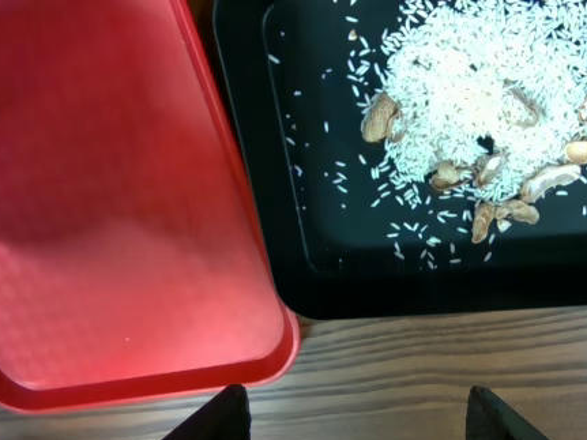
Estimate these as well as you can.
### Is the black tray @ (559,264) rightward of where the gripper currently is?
yes

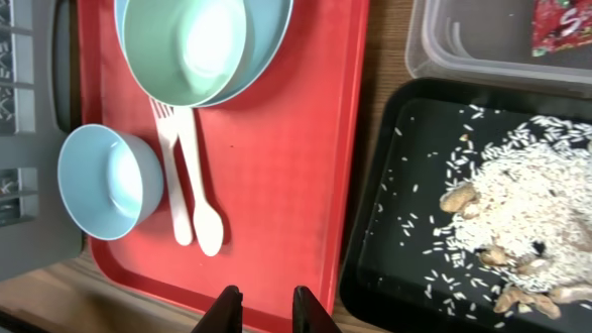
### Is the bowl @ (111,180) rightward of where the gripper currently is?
no

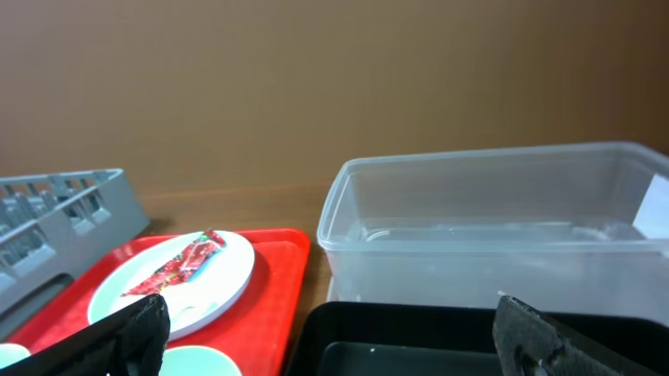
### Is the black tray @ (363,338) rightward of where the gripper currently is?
yes

